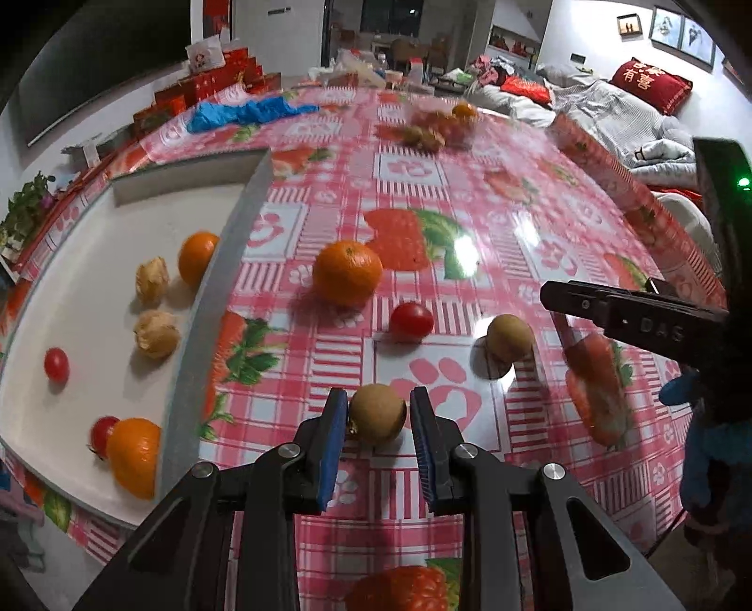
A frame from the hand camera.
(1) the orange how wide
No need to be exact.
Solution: The orange is roughly 4 cm across.
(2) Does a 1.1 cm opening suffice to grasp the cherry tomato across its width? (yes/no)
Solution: no
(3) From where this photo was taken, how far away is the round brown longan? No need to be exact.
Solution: The range from the camera to the round brown longan is 11 cm.
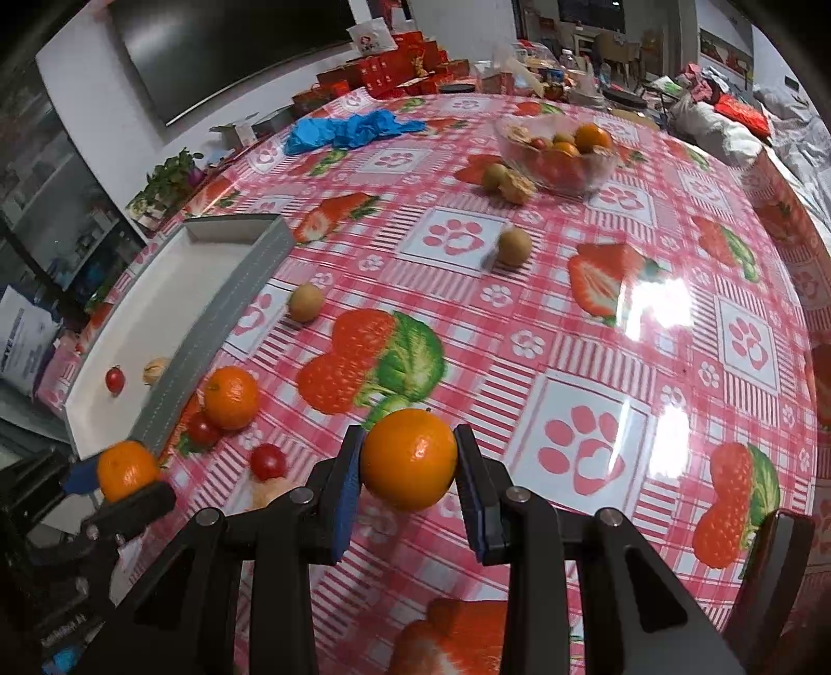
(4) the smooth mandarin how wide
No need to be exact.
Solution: The smooth mandarin is roughly 3 cm across.
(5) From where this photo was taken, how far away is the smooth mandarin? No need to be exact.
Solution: The range from the camera to the smooth mandarin is 9 cm.
